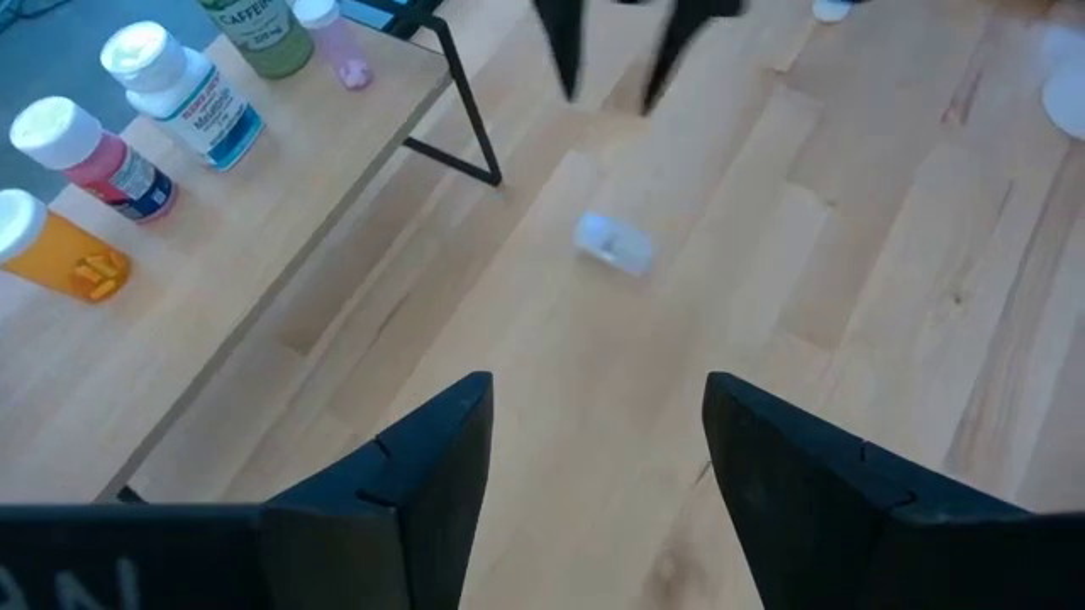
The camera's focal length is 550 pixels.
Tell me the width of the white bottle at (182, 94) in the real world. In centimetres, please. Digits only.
4.8
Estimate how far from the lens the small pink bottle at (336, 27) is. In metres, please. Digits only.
0.352
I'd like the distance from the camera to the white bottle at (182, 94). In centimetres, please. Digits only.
32.4
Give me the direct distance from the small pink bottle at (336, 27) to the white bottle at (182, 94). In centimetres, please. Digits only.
10.2
